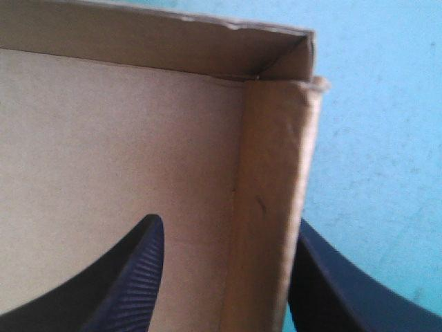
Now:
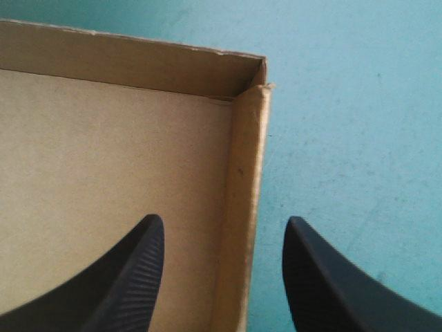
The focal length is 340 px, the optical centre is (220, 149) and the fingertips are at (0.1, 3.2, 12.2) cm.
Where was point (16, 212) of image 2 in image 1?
out of view
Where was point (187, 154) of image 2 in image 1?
[185, 151]
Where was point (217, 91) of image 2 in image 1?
[224, 70]
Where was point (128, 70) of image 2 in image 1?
[102, 42]
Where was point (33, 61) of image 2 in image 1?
out of view
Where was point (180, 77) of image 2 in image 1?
[174, 53]
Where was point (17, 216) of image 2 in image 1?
out of view
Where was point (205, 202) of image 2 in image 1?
[209, 209]
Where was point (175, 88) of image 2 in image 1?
[166, 65]
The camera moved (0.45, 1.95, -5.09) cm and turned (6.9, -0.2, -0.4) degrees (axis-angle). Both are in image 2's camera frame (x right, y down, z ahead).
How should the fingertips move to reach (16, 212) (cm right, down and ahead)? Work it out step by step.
Match in image 1: out of view, so can't triangulate
Estimated depth ≈ 23.0 cm
Right of the camera ≈ -13.6 cm
Down from the camera ≈ 4.2 cm
Offset = (right, down, depth) − fingertips = (-13.6, 4.2, 23.0) − (0.1, 3.2, 12.2) = (-13.7, 1.0, 10.8) cm
Would the fingertips close on that exact spot? no
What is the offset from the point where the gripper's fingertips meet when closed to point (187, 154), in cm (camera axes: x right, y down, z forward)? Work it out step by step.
Match in image 1: (185, 151)
Lens distortion: small
Without the rotation = (185, 151) rotated by (-6.9, 0.2, 0.4) degrees = (186, 192)
Disparity in y = 192 − 154 = 38 px
Pixels from centre = 192 − 149 = 43 px
Depth = (focal length × move down − pixels from centre × move ahead) / disparity = (340 × 1.95 − 43 × (-5.09)) / 38 = (663 − (-218.87)) / 38 = 881.87 / 38 = 23.2 cm
Right of the camera = (x − centre x) × depth / focal length = (187 − 220) × 23.2 / 340 = -2.3 cm
Down from the camera = (y − centre y) × depth / focal length = (154 − 149) × 23.2 / 340 = 0.3 cm
Offset = (right, down, depth) − fingertips = (-2.3, 0.3, 23.2) − (0.1, 3.2, 12.2) = (-2.4, -2.9, 11.0) cm
Would the fingertips close on that exact spot? no
